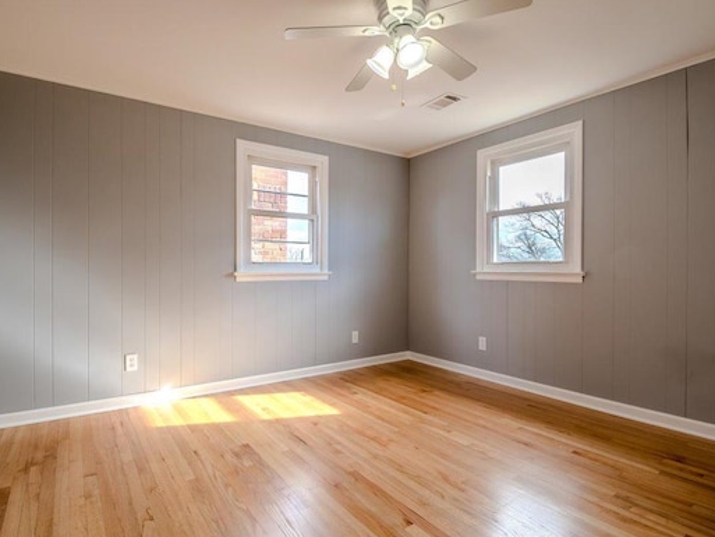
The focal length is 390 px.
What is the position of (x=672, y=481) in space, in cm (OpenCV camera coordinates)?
(160, 109, 203)

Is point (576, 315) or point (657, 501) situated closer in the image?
point (657, 501)

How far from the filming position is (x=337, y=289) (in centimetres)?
423

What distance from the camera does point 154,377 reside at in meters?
3.11

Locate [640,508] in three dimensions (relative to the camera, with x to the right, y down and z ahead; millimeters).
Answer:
(1274, 1084, 1790)

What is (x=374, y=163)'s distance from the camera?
14.9 ft

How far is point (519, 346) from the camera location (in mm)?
3639

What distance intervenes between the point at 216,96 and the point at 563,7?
2.41m

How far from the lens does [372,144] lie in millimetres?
4396

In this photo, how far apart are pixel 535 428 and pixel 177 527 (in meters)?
2.26

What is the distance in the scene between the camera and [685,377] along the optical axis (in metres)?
2.69

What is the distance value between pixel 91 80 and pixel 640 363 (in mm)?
4478

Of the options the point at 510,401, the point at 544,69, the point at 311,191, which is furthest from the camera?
the point at 311,191

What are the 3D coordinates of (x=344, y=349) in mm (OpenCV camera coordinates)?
(-146, 895, 4281)

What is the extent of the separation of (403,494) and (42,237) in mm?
2901

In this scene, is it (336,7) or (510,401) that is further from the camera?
(510,401)

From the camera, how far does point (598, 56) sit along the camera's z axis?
8.55ft

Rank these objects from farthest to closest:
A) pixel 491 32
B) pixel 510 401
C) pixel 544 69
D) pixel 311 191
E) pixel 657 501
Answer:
pixel 311 191 → pixel 510 401 → pixel 544 69 → pixel 491 32 → pixel 657 501

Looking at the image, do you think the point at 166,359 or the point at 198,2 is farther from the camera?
the point at 166,359

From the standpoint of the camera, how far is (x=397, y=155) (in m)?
4.73

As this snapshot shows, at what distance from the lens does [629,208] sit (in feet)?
9.79

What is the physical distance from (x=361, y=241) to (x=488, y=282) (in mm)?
1417

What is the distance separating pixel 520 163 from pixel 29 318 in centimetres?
418
